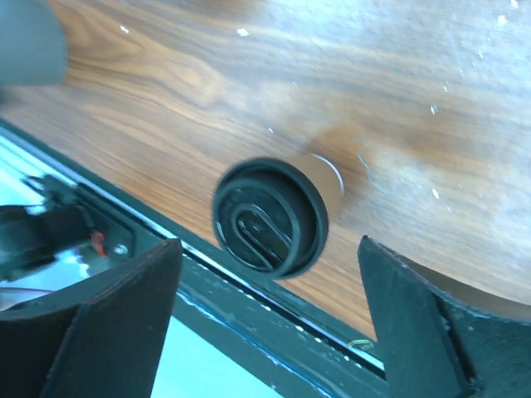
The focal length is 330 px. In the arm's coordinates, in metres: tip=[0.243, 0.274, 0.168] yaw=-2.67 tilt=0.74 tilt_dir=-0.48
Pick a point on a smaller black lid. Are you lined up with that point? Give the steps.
Smaller black lid: pixel (270, 213)
Spot straight below the gripper: (317, 206)
Gap right in the picture ~ -0.028 m
Gap up in the picture ~ -0.006 m
Picture right, in the arm's axes = (cos(yaw), sin(yaw)) = (cos(-2.67), sin(-2.67)) = (-0.891, -0.454)
Picture up, in the arm's axes = (-sin(yaw), cos(yaw)) = (0.454, -0.891)
Move = gap right * picture right + gap up * picture up = -0.028 * (-0.891, -0.454) + (-0.006) * (0.454, -0.891) = (0.022, 0.018) m
Target = tip + move = (0.243, 0.274) + (0.022, 0.018) = (0.265, 0.292) m
Length of the move = sqrt(0.022**2 + 0.018**2) = 0.028 m
Lined up (within 0.02 m)? 0.028 >= 0.02, so no
